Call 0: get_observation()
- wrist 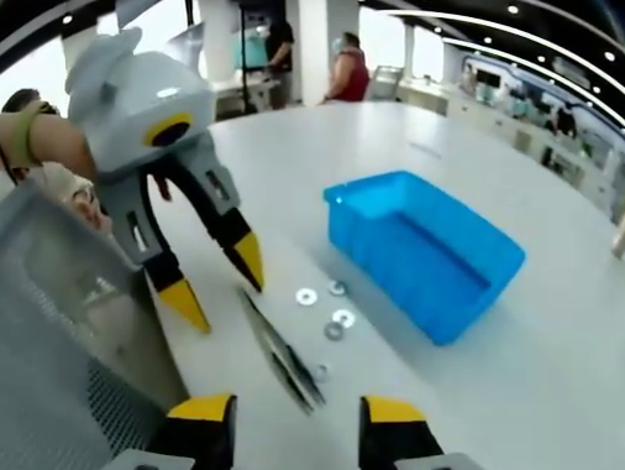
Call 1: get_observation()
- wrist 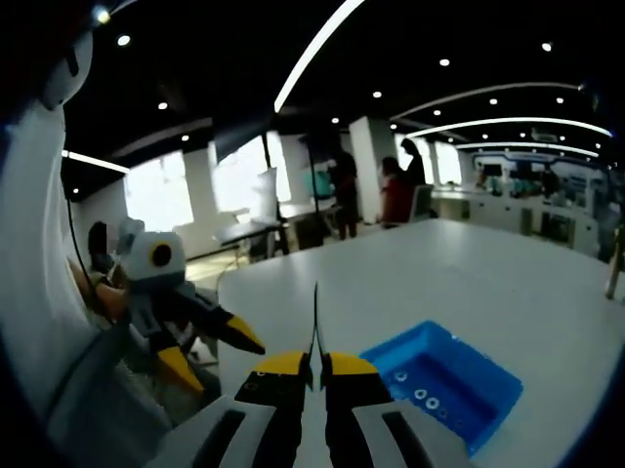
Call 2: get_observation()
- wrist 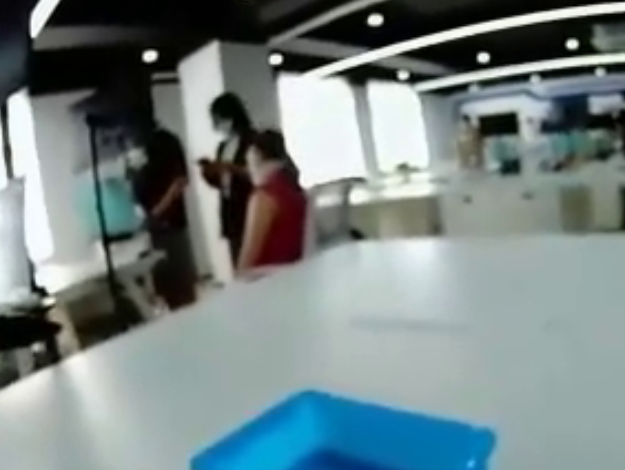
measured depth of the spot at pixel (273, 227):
195 centimetres
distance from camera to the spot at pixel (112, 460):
40 centimetres
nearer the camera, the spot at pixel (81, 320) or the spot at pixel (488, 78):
the spot at pixel (81, 320)
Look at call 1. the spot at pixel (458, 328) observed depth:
27 centimetres
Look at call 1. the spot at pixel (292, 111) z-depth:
325 centimetres
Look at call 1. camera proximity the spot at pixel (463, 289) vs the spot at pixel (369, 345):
the spot at pixel (369, 345)
